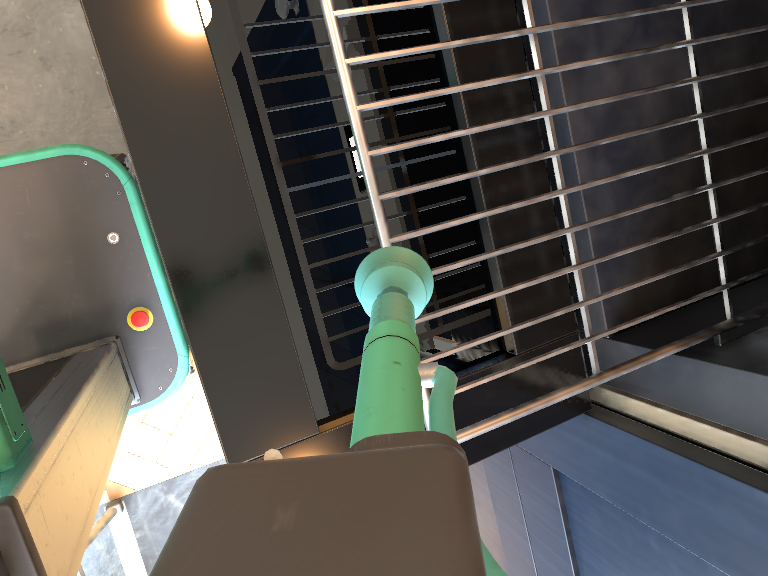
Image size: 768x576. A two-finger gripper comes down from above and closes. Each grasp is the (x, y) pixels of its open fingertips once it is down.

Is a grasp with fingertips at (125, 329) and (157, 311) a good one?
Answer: Yes

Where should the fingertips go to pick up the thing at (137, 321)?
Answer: [[126, 312], [154, 324]]

